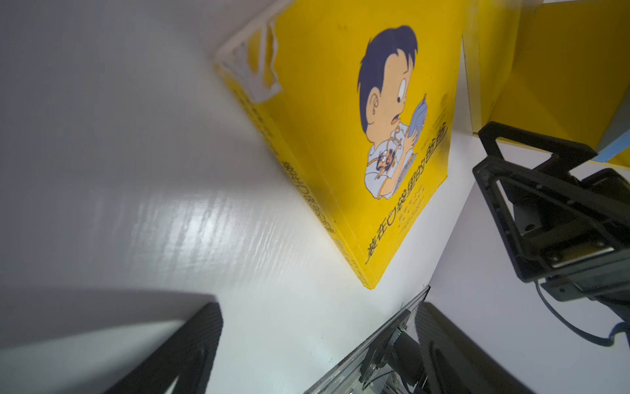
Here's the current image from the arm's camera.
The estimated depth of the point at (x=441, y=148) from the camera is 0.21 metres.
The actual distance between the point at (x=470, y=257) and the point at (x=432, y=186) is close to 0.49 metres.
Relative to the camera, the point at (x=470, y=257) sits at a depth of 0.59 metres.
